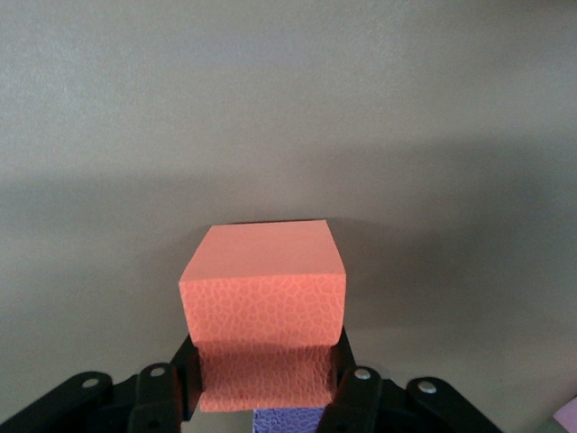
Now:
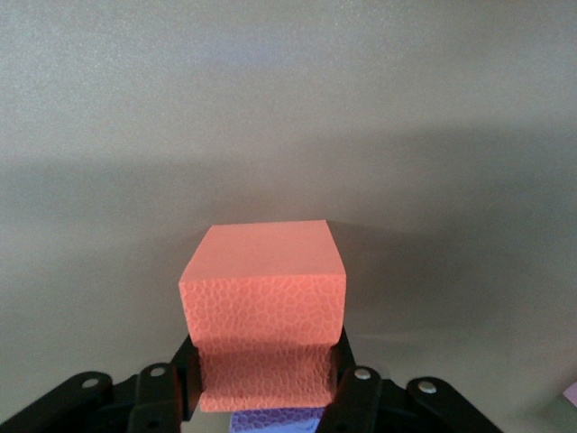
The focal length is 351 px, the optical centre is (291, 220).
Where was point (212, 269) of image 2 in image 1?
moved
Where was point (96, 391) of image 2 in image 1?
on the gripper
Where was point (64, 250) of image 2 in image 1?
[100, 293]
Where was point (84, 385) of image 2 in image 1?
on the gripper
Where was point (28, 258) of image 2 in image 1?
[67, 301]
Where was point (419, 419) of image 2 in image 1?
on the gripper
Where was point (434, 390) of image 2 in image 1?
on the gripper
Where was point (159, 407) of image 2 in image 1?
on the gripper
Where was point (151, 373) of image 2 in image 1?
on the gripper
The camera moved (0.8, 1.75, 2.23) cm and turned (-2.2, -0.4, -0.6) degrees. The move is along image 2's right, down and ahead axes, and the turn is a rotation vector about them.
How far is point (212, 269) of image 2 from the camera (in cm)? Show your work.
In image 1: it moved, so can't triangulate
Estimated depth ~ 12.5 cm
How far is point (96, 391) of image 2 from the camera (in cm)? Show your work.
In image 1: it moves with the camera, so can't triangulate
Estimated depth ~ 10.2 cm
